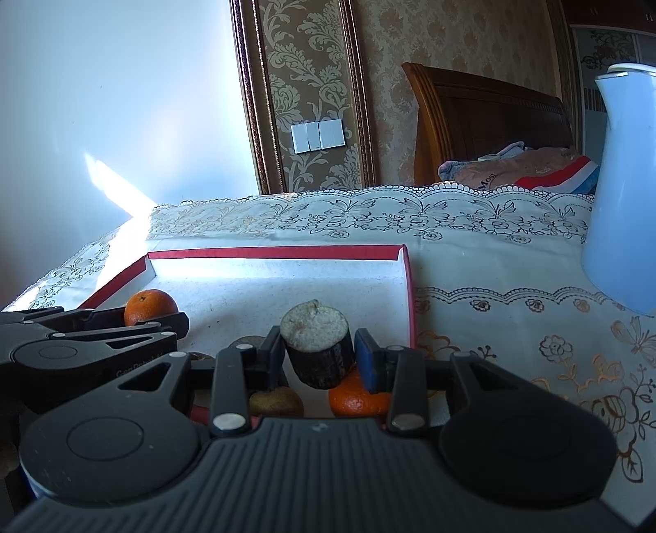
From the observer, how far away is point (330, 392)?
5.64 inches

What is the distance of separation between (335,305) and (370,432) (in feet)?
0.692

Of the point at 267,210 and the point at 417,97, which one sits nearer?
the point at 267,210

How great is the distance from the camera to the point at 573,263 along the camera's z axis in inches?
10.13

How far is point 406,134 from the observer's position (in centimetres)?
110.0

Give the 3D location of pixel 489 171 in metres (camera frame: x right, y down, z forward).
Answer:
(0.582, -0.301, 0.898)

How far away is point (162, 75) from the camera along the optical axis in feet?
2.250

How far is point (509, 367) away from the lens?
16.9 cm

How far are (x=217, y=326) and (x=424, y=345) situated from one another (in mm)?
175

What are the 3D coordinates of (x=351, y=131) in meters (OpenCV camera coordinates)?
(0.108, -0.424, 0.945)

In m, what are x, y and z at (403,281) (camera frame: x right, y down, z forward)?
(0.078, 0.020, 0.276)

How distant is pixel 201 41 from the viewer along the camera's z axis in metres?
0.684

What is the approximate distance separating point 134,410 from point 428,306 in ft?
0.766

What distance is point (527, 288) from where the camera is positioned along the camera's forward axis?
23.9 centimetres

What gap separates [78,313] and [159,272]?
20.2cm

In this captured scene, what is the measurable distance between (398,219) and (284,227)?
170 millimetres

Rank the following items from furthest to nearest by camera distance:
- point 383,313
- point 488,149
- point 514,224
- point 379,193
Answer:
point 488,149 → point 379,193 → point 514,224 → point 383,313

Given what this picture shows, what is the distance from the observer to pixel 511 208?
1.375ft

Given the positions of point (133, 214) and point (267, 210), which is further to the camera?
point (133, 214)

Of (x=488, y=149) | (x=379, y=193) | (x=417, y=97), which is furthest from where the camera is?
(x=488, y=149)

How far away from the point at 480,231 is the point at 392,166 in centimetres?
82.8

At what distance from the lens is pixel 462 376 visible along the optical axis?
7.1 cm

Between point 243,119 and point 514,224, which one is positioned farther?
point 243,119
